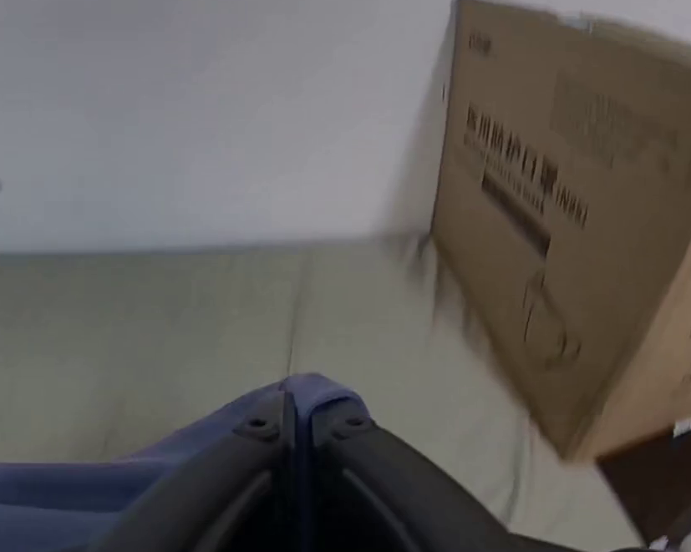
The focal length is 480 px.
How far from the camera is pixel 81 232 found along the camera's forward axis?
87.4cm

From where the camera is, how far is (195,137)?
81.7 cm

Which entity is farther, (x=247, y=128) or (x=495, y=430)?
(x=247, y=128)

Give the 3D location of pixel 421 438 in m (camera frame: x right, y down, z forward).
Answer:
(0.102, 0.215, 0.604)

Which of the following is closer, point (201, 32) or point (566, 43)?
point (566, 43)

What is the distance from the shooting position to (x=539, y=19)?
55.2 centimetres

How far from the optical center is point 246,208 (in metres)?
0.92

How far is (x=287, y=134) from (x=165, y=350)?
1.471ft

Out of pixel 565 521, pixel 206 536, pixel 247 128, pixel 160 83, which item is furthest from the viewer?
pixel 247 128

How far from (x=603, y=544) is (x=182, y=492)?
603mm

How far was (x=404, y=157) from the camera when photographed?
933 mm

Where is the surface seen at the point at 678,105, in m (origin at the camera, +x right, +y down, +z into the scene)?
(0.321, -0.145, 0.361)

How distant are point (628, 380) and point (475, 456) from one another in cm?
21.5

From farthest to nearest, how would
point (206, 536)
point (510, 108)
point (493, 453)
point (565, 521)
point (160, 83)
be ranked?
point (160, 83) > point (510, 108) > point (493, 453) > point (565, 521) > point (206, 536)

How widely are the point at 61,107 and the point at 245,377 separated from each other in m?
0.59

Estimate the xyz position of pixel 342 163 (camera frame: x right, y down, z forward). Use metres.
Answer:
(-0.005, -0.220, 0.911)

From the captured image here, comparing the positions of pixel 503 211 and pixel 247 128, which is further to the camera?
pixel 247 128

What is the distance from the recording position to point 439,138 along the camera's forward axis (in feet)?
3.03

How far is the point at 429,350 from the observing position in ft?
2.44

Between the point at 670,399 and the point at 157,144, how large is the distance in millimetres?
930

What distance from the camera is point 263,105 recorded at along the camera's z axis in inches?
31.88

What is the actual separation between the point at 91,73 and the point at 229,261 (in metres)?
0.44

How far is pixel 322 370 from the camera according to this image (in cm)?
69.0
